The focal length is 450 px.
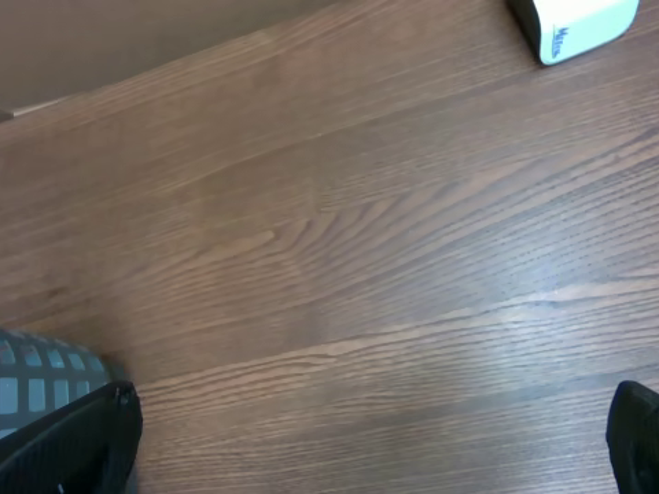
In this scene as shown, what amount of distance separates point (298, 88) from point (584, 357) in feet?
1.279

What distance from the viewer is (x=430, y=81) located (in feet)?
1.482

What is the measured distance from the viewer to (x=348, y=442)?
1.245ft

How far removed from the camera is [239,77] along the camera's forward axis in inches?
20.85

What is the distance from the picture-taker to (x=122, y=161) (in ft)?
1.795

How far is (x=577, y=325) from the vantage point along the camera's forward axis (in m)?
0.348

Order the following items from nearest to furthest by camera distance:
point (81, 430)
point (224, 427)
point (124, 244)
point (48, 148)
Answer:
point (81, 430), point (224, 427), point (124, 244), point (48, 148)

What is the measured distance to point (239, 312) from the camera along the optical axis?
1.460 ft

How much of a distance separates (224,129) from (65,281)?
246mm

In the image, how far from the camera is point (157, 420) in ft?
1.446

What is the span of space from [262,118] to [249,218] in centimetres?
11.8

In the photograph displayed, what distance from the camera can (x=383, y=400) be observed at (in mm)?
380

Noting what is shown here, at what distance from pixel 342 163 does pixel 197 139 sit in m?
0.181

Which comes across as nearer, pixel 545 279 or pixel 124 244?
pixel 545 279

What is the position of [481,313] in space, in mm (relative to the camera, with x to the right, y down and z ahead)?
(131, 57, 374)

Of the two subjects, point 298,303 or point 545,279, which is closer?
point 545,279

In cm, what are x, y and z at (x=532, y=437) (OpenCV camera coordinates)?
(16.0, 15.0, 33.7)
